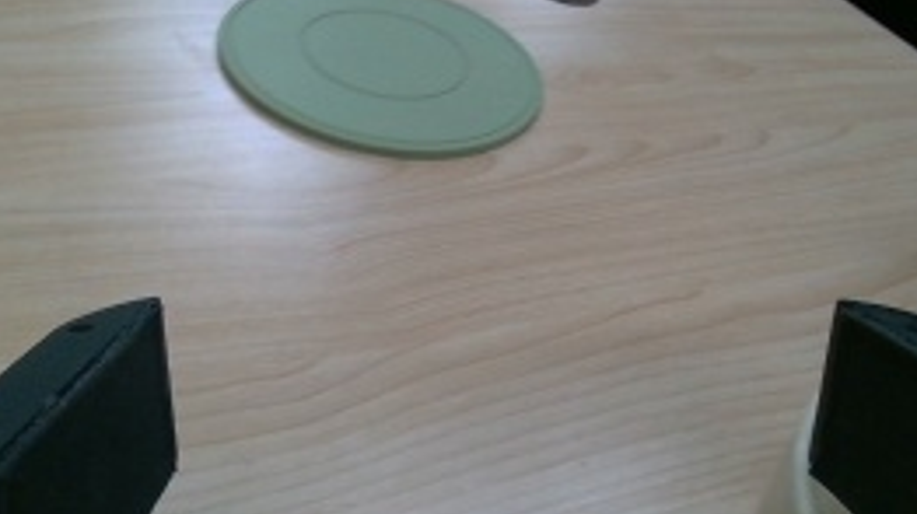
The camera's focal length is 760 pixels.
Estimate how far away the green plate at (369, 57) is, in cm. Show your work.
Physical span ≈ 15.3 cm
Edges: (223, 35), (539, 98)
Apparent span = sqrt((539 - 223)^2 + (98 - 35)^2) = 322 px
Depth = focal length * physical span / apparent span = 760 * 15.3 / 322 = 36.1 cm
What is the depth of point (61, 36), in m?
0.336
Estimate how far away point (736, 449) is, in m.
0.250
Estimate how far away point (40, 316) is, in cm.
23.2
